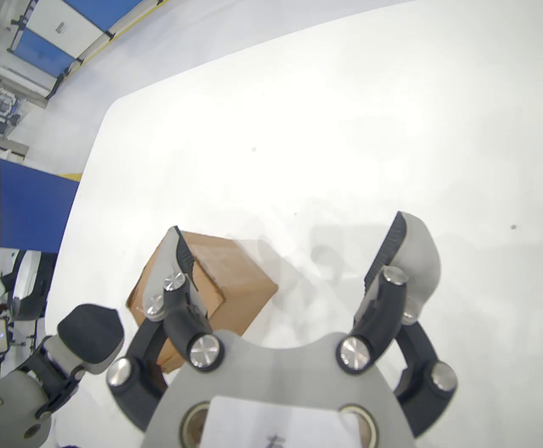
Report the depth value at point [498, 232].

Approximately 14 cm.

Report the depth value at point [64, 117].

Approximately 316 cm.

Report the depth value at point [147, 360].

Approximately 7 cm.

